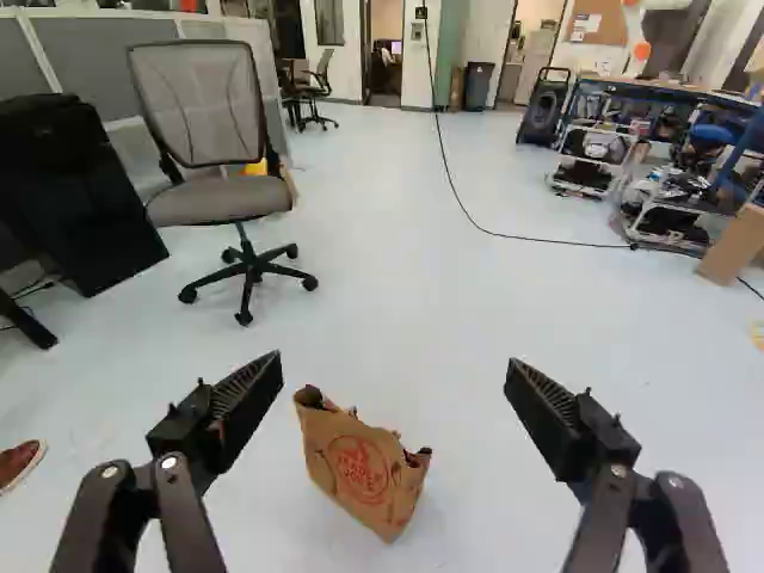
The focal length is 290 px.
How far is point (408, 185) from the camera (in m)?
2.920
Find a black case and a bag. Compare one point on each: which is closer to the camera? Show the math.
Black case: at (71, 192), depth ≈ 120.4 cm
Bag: at (358, 467), depth ≈ 71.3 cm
Compare the depths: 71.3 < 120.4
Answer: bag
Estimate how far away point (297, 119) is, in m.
4.730
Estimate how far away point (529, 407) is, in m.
0.151
